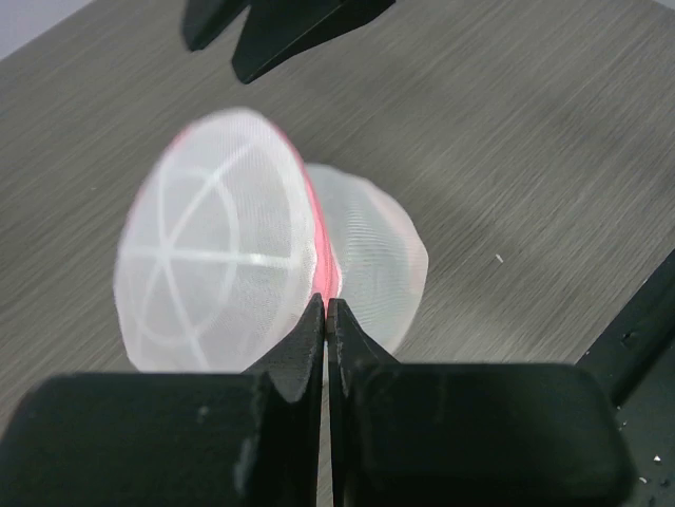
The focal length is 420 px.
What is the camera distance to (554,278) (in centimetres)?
34.5

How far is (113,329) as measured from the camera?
1.198 feet

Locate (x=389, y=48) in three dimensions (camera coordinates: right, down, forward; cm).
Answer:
(5.7, -23.2, 46.0)

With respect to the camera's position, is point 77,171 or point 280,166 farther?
point 77,171

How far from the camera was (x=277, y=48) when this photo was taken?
187mm

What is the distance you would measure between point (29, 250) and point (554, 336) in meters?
0.488

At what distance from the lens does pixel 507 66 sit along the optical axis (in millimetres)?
434

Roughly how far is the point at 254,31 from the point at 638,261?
34.5 cm

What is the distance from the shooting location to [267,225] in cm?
18.8

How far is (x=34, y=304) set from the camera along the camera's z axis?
0.381 m

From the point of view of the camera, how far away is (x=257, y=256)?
7.38 inches

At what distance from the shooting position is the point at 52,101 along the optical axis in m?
0.479

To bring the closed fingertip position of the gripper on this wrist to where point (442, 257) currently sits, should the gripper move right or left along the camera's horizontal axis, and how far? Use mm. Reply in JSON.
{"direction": "right", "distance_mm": 94}

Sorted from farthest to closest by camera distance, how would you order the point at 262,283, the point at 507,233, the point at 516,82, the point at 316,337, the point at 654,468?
the point at 516,82, the point at 507,233, the point at 654,468, the point at 262,283, the point at 316,337

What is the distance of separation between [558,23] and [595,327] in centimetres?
33.7

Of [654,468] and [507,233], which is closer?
[654,468]

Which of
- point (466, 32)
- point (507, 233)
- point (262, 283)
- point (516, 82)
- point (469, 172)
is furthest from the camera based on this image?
point (466, 32)

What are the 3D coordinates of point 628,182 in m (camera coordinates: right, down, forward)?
(0.262, -0.067, 0.371)

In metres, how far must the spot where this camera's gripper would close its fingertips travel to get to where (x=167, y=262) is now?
0.105

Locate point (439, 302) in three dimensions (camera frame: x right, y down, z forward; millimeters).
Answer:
(84, 39, 346)

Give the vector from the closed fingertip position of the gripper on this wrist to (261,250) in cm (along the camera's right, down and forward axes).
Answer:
(-3.2, -2.0, 3.8)

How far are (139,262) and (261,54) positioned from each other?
124mm

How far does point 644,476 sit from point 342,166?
0.342m

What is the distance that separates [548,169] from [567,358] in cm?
17.3

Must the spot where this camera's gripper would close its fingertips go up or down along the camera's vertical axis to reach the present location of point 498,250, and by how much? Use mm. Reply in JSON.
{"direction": "up", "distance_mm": 23}

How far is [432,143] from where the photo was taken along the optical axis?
407 mm

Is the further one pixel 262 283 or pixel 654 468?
pixel 654 468
